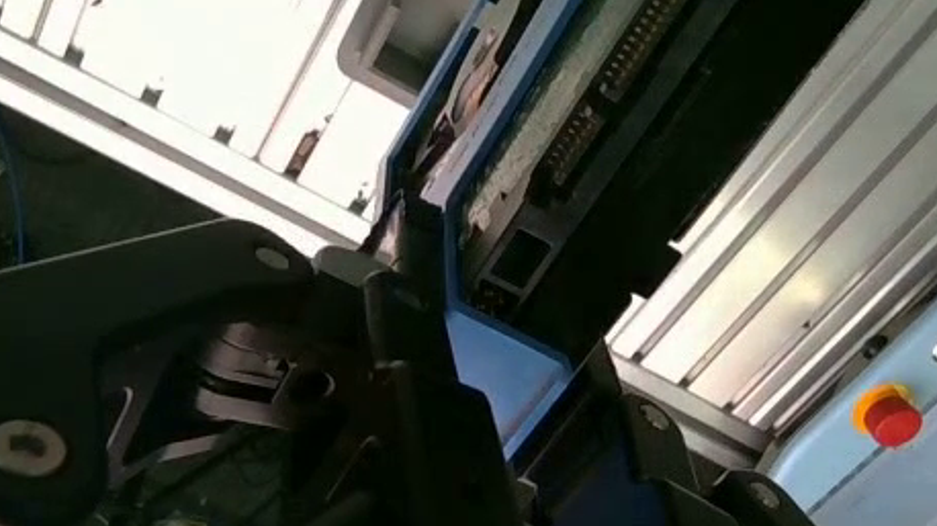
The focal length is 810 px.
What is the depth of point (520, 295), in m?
0.132
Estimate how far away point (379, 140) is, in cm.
42.6
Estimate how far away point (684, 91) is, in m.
0.114
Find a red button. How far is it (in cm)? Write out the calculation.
Location: (893, 418)
Opposite edges: (874, 439), (909, 404)
Apparent size = sqrt((909 - 874)**2 + (439 - 404)**2) = 49 px
True size ~ 2.7 cm
Depth = focal length * true size / apparent size = 810 * 2.7 / 49 = 44.6 cm
